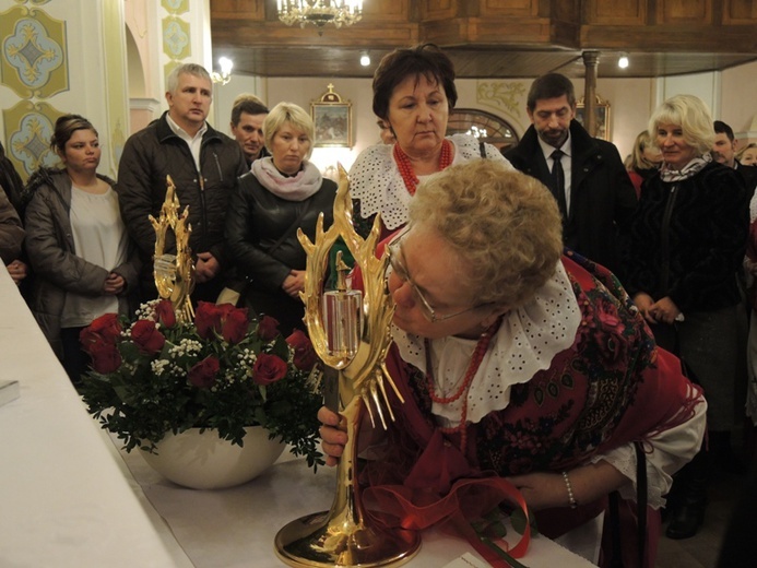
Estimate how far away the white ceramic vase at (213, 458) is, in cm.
150.7
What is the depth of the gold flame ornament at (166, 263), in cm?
185.3
